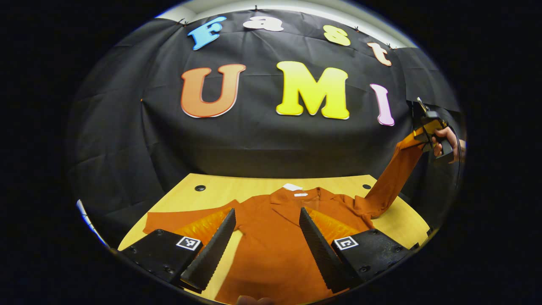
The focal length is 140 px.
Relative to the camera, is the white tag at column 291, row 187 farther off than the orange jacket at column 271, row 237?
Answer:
Yes.
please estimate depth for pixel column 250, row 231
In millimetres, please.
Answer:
329 millimetres.
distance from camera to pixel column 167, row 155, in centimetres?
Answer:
60.3 centimetres.
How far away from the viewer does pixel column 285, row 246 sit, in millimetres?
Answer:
281 millimetres.
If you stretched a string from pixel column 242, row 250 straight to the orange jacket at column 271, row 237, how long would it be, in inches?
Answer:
3.6 inches.
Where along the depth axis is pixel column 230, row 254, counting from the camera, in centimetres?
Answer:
24.5 centimetres.
